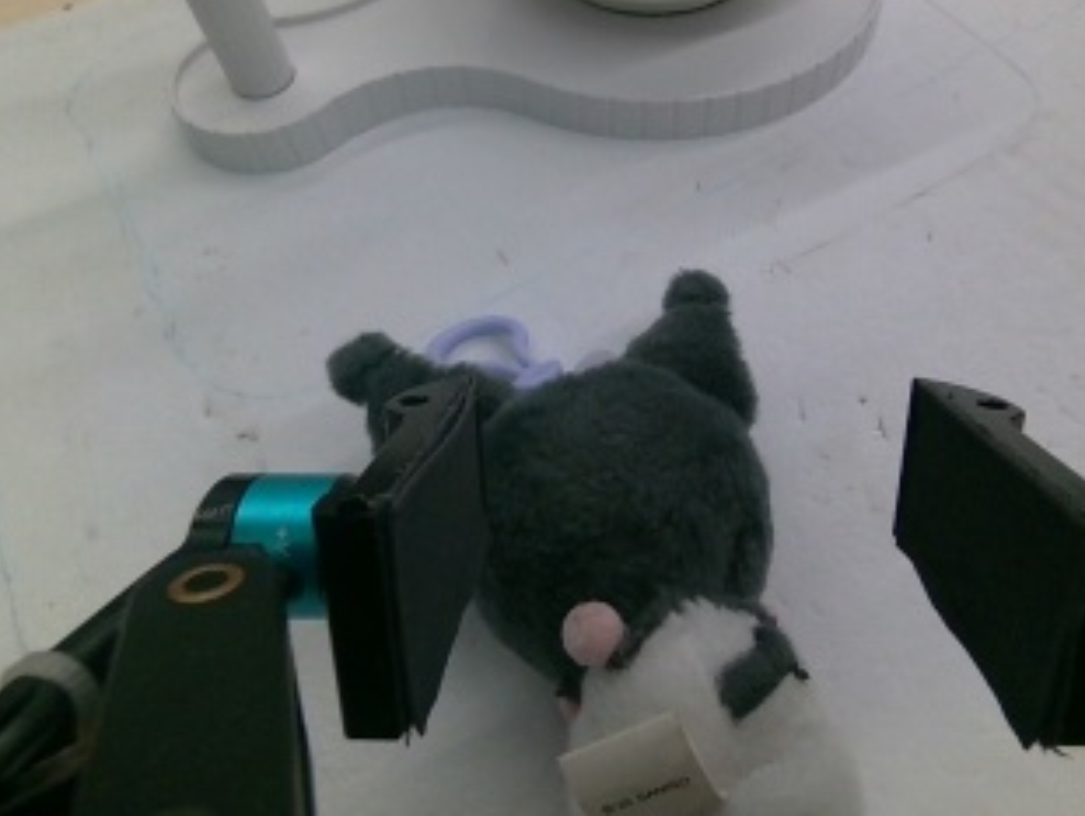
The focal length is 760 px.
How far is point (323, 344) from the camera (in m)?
0.21
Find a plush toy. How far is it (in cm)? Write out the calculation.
Pixel: (628, 485)
Endpoints: (485, 618), (772, 542)
Span in the image = √((772 − 485)² + (618 − 542)²) = 297 px
Actual span ≈ 5.3 cm
Distance from the camera = focal length × actual span / span in the image = 760 × 5.3 / 297 = 13.6 cm
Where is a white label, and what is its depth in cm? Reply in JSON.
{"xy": [638, 775], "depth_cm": 10.0}
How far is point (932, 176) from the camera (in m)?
0.24
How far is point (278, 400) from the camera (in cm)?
19.8
